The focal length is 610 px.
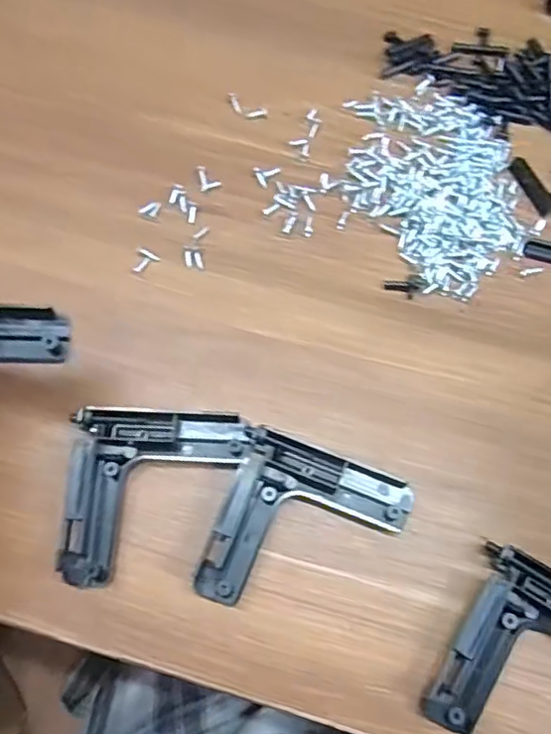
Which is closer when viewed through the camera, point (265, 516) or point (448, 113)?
point (265, 516)

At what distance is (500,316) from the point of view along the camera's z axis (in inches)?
11.49

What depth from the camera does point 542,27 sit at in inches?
13.66

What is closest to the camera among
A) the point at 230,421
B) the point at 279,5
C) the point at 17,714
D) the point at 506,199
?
the point at 230,421

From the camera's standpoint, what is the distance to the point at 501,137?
1.061ft

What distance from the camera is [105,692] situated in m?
0.46

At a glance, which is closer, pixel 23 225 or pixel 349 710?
pixel 349 710

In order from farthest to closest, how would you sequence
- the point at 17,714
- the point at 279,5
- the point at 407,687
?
the point at 17,714
the point at 279,5
the point at 407,687

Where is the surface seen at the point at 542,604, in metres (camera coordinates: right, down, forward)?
(0.110, 0.097, 0.242)

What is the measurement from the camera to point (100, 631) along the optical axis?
9.96 inches

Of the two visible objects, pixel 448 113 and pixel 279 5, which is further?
pixel 279 5

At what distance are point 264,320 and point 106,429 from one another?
9.0 centimetres

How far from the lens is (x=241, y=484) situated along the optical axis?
256mm

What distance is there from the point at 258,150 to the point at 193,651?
0.25 metres

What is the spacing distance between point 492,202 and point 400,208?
0.05 metres

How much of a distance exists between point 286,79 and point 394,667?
304mm

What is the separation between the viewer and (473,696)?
23.1cm

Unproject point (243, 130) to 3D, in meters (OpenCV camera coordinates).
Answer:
(-0.017, -0.127, 0.331)

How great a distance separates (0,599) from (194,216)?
0.20m

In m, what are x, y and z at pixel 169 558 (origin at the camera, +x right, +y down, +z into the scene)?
(-0.046, 0.083, 0.261)

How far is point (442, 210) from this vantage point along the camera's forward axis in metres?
0.31

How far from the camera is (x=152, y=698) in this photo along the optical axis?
16.30 inches

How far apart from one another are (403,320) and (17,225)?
201mm
